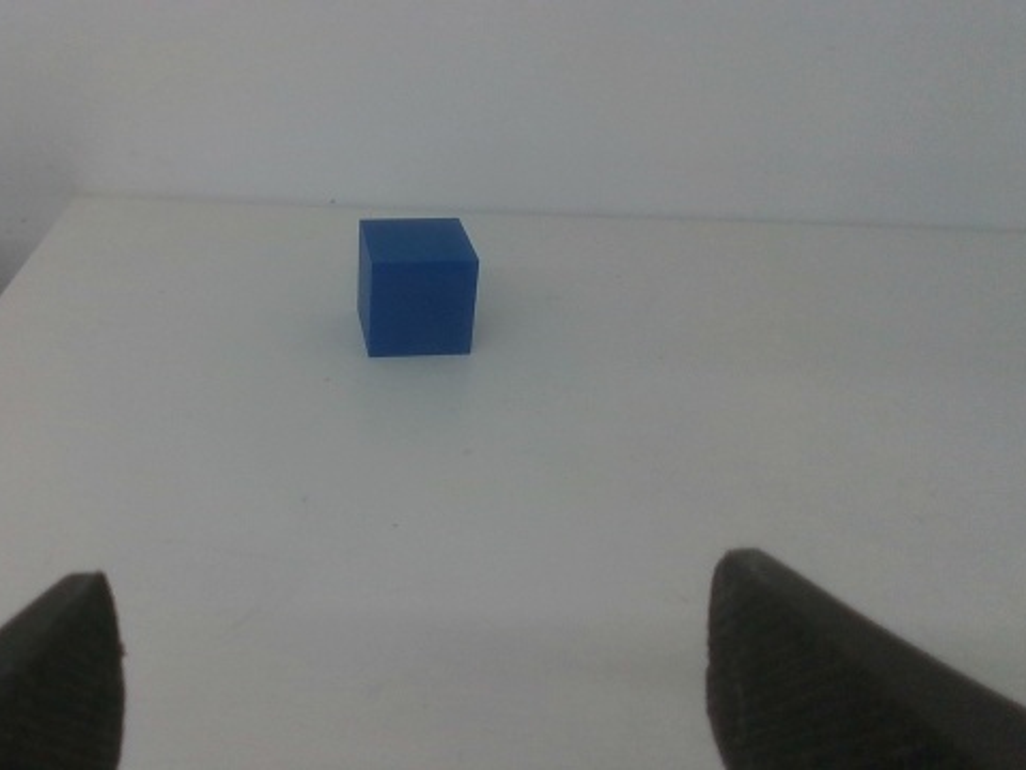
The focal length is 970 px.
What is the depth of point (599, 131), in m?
0.60
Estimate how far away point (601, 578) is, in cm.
34.7
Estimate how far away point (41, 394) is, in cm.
44.0
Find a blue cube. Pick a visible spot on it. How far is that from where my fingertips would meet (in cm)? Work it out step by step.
Where the fingertips would meet: pixel (423, 637), depth: about 11.9 cm
Blue cube: pixel (417, 257), depth: about 44.4 cm
Forward = object depth - fingertip depth = 44.4 - 11.9 = 32.5 cm
Right of the fingertips: about 0.8 cm
Down from the fingertips: about -8.9 cm
Distance = sqrt(forward^2 + right^2 + down^2) = sqrt(32.5^2 + 0.8^2 + (-8.9)^2) = 33.7 cm
